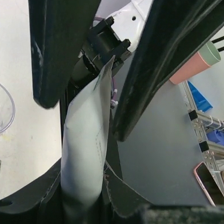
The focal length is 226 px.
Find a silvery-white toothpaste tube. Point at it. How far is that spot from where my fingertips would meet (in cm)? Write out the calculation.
Where the fingertips would meet: at (83, 161), depth ≈ 14.9 cm
Silvery-white toothpaste tube: at (84, 139), depth ≈ 7.9 cm
Ahead = object depth − fingertip depth = 7.9 − 14.9 = -7.0 cm
Right of the fingertips ≈ 0.2 cm
Down from the fingertips ≈ -1.6 cm
Total distance = √(ahead² + right² + down²) = √((-7.0)² + 0.2² + (-1.6)²) = 7.2 cm
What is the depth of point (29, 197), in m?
0.079
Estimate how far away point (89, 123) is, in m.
0.079
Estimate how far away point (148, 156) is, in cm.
54.8
